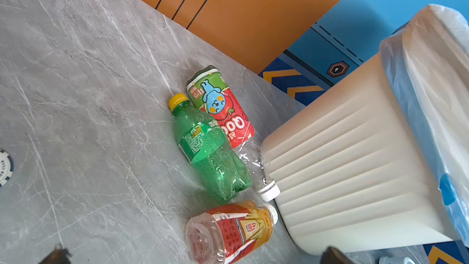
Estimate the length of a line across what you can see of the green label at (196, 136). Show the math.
True size ≈ 5.2 cm
Edges: (184, 153), (208, 122)
Size in pixels = sqrt((208 - 184)^2 + (153 - 122)^2) = 39 px
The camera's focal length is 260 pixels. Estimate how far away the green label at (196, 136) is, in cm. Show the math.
Depth = focal length * true size / size in pixels = 260 * 5.2 / 39 = 34.7 cm
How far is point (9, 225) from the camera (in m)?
0.234
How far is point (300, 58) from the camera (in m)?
0.586
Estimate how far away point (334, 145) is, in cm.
34.3
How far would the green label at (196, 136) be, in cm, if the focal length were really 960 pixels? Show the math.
Depth = focal length * true size / size in pixels = 960 * 5.2 / 39 = 128.0 cm
